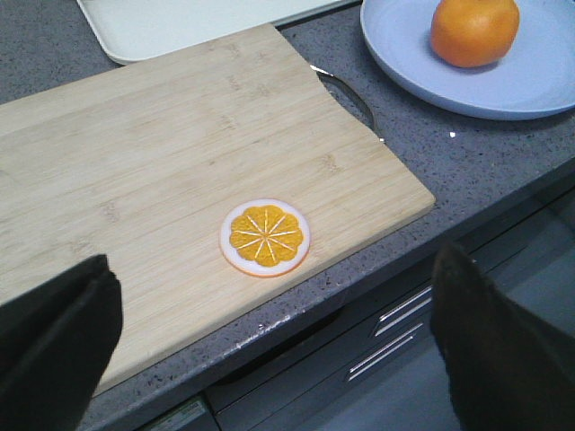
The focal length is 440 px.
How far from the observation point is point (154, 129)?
0.337m

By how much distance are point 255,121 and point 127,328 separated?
17.7 cm

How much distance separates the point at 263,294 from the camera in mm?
266

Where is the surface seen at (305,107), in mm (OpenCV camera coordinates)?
(14, -72, 358)

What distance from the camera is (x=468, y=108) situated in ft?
1.178

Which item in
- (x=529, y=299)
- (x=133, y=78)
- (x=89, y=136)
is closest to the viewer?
(x=89, y=136)

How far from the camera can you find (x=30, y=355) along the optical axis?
0.070 m

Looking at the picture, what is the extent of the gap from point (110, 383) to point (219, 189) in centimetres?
13.4

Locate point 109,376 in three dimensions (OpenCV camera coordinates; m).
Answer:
(-0.095, 0.096, 0.236)

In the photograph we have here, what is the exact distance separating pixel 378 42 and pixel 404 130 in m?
0.106

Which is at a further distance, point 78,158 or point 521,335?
point 78,158

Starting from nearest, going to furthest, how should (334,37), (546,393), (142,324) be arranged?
1. (546,393)
2. (142,324)
3. (334,37)

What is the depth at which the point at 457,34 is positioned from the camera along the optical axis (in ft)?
1.237

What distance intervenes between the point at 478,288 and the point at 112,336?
2.99 inches

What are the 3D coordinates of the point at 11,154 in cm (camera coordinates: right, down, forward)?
(-19.8, -2.9, 31.8)

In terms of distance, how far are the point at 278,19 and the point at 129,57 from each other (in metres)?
0.146

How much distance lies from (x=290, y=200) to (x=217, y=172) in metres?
0.057

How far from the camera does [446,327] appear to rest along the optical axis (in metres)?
0.094

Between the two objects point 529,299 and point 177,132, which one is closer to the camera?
point 177,132

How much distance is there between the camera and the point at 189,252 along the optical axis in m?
0.278

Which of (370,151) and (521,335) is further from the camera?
(370,151)

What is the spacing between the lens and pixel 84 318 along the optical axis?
0.276ft

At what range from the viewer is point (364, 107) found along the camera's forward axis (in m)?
0.379
